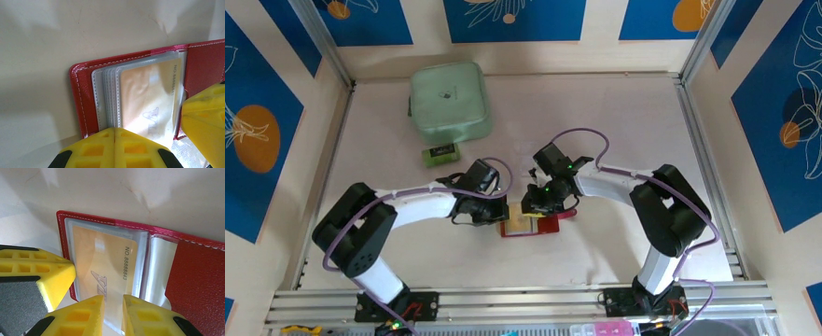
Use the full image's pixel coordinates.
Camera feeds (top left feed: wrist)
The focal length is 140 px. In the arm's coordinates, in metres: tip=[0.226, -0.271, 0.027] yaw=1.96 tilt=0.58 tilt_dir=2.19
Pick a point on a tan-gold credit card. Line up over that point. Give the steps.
Tan-gold credit card: pixel (151, 94)
Spot straight below the gripper: (107, 127)
Error right in the image ≈ 0.029 m
Error up in the image ≈ 0.024 m
Image right, in the arm's axes = (cos(yaw), sin(yaw)) = (cos(1.96), sin(1.96)) = (-0.379, 0.925)
Image up, in the arm's axes = (-sin(yaw), cos(yaw)) = (-0.925, -0.379)
Move = error right × image right + error up × image up = 0.029 × (-0.379, 0.925) + 0.024 × (-0.925, -0.379) = (-0.033, 0.018) m
Goal = tip + move = (0.226, -0.271) + (-0.033, 0.018) = (0.193, -0.253) m
Length of the move = √((-0.033)² + 0.018²) = 0.038 m
Already lined up (within 0.02 m)? 0.038 ≥ 0.02, so no
